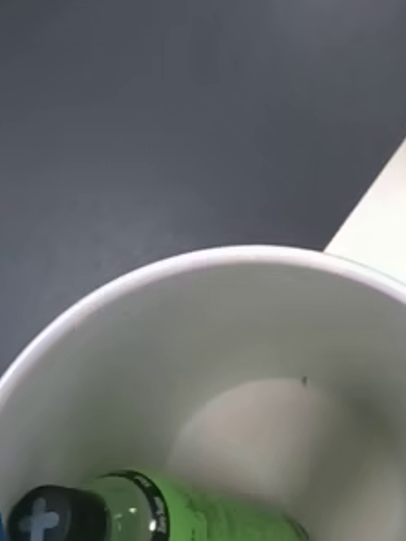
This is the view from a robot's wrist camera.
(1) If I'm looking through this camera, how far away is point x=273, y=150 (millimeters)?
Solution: Roughly 1281 millimeters
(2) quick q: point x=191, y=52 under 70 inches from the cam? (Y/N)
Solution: Y
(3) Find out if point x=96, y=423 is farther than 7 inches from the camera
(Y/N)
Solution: Y
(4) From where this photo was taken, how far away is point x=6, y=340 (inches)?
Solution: Roughly 49.4 inches
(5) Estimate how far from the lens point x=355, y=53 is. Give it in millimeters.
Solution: Roughly 1300 millimeters
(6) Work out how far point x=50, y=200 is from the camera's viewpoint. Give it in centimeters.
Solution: Roughly 131.0 centimeters
